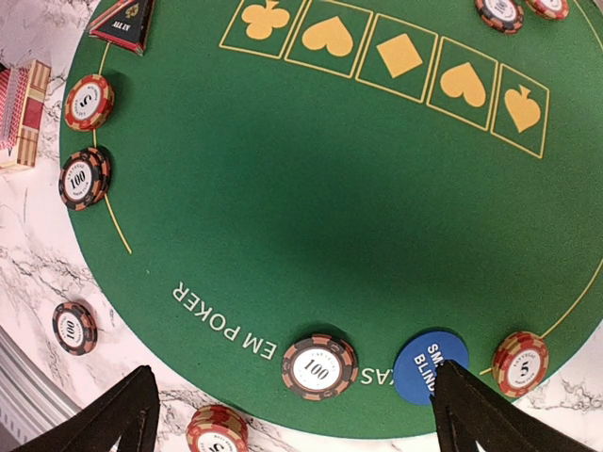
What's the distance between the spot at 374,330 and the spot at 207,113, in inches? about 6.4 in
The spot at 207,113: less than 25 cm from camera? yes
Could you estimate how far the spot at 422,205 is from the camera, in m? about 0.175 m
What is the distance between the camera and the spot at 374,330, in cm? about 17.6 cm
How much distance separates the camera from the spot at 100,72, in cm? about 19.5 cm
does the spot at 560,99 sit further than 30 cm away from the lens no
